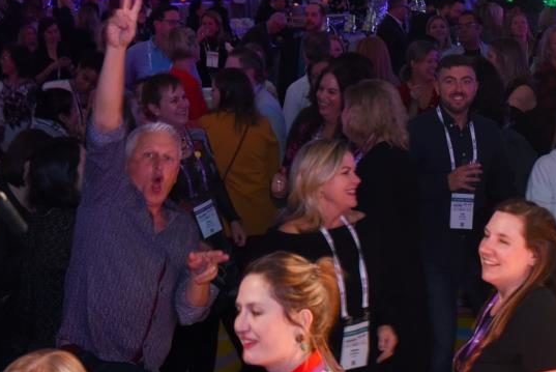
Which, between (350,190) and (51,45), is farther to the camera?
(51,45)

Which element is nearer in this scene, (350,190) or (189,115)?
(350,190)

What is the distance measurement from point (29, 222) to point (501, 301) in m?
1.54

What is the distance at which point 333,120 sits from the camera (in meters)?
4.57

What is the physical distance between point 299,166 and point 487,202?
1251 millimetres

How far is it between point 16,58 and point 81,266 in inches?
134

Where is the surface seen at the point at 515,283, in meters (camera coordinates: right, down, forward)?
(0.58, 0.24, 2.61)

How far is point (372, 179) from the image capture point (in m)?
3.72

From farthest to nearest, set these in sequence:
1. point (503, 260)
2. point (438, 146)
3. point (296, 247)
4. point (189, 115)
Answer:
1. point (189, 115)
2. point (438, 146)
3. point (296, 247)
4. point (503, 260)

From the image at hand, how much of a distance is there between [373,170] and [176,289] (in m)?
0.93

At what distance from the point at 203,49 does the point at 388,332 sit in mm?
5531

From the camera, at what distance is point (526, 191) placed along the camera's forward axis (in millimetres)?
4278

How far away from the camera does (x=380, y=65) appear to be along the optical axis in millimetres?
5897

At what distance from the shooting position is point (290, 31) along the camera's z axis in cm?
787

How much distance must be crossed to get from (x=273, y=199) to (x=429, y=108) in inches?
42.8

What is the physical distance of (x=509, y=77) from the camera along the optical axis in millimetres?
6047

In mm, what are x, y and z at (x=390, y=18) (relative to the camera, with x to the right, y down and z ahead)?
(891, -1324, 8454)

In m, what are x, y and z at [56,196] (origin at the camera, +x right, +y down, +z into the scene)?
(-0.68, 0.03, 3.35)

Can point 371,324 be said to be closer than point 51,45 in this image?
Yes

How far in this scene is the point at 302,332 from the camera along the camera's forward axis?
239cm

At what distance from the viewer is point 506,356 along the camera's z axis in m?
2.50

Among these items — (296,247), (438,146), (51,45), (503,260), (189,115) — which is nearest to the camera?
(503,260)

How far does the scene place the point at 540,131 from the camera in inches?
199
